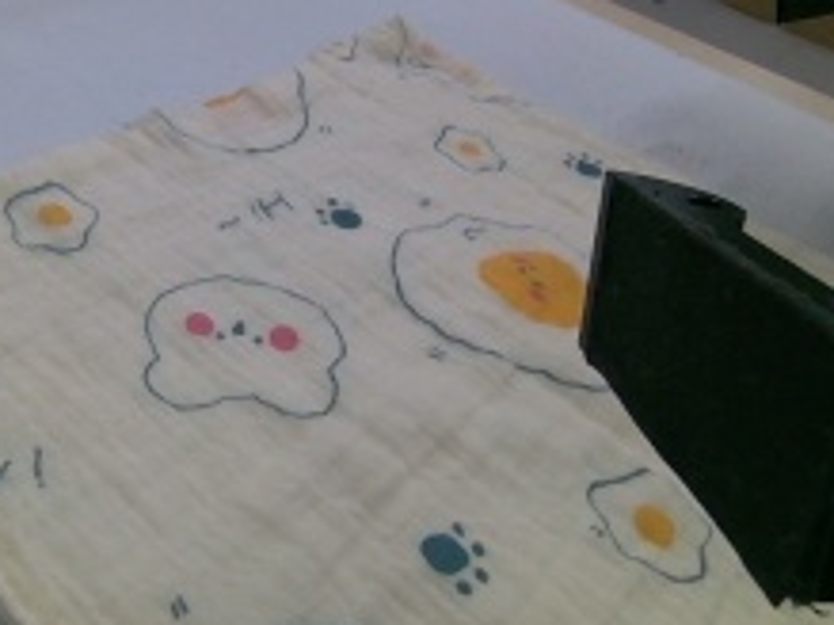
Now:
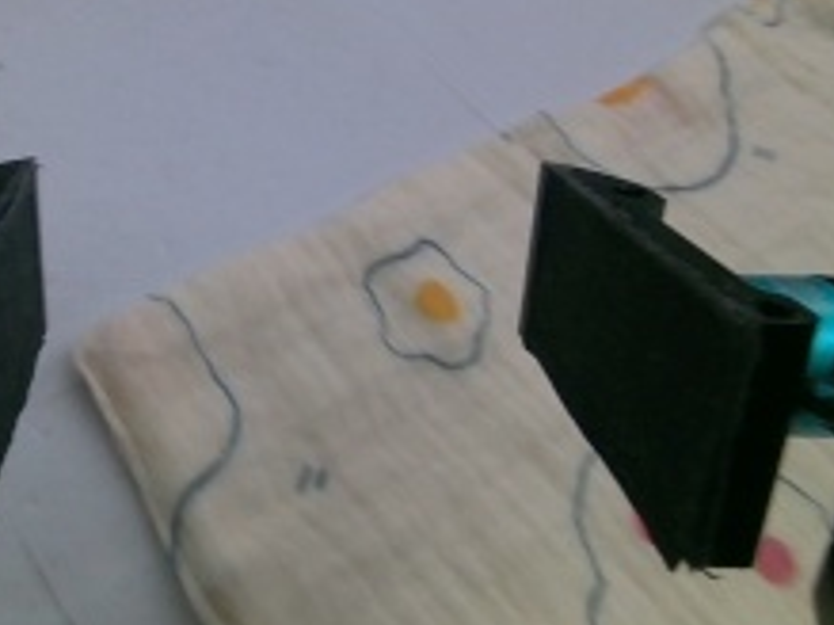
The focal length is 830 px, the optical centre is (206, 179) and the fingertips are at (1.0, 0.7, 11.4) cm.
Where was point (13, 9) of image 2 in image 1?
out of view
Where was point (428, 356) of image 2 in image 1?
[45, 245]
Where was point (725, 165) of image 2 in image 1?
[296, 137]
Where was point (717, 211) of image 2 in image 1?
[284, 162]
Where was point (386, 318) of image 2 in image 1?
[17, 227]
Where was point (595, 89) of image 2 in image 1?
[202, 98]
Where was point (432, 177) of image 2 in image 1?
[65, 149]
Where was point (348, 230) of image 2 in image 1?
out of view
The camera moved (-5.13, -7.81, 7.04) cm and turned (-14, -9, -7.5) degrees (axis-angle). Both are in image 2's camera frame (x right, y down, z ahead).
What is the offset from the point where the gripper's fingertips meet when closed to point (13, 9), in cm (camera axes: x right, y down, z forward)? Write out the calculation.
Match in image 1: out of view, so can't triangulate
Estimated depth ≈ 21.2 cm
Right of the camera = (x - centre x) * depth / focal length = (13 - 206) * 21.2 / 830 = -4.9 cm
Down from the camera = (y - centre y) * depth / focal length = (9 - 179) * 21.2 / 830 = -4.3 cm
Offset = (right, down, depth) - fingertips = (-4.9, -4.3, 21.2) - (1.0, 0.7, 11.4) = (-5.9, -5.0, 9.8) cm
Would the fingertips close on that exact spot? no
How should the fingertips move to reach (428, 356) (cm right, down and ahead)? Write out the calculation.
Match in image 1: (45, 245)
Lens distortion: small
With the camera's turn undone = (45, 245) rotated by (14, 9, 7.5) degrees = (183, 29)
Disparity in y = 29 - 356 = -327 px
Pixels from centre = 29 - 179 = -150 px
Depth = (focal length * move down - pixels from centre * move ahead) / disparity = (830 * (-7.81) - (-150) * 7.04) / (-327) = (-6482.3 - (-1056)) / (-327) = -5426.3 / (-327) = 16.6 cm
Right of the camera = (x - centre x) * depth / focal length = (428 - 206) * 16.6 / 830 = 4.4 cm
Down from the camera = (y - centre y) * depth / focal length = (356 - 179) * 16.6 / 830 = 3.5 cm
Offset = (right, down, depth) - fingertips = (4.4, 3.5, 16.6) - (1.0, 0.7, 11.4) = (3.4, 2.8, 5.2) cm
Would the fingertips close on that exact spot? no
